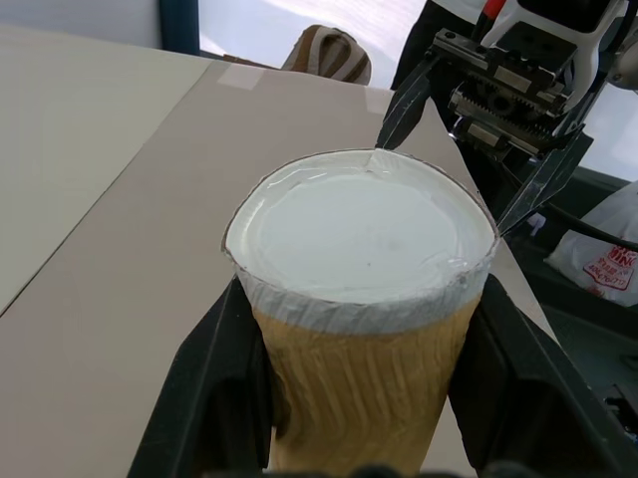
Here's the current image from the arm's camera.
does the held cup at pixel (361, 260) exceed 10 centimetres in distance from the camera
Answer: No
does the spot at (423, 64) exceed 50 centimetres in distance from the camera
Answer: No
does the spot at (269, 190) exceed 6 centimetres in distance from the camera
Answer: Yes
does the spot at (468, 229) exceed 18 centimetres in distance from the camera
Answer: No
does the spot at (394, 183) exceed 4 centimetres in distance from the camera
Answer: Yes
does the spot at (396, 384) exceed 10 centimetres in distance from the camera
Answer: No
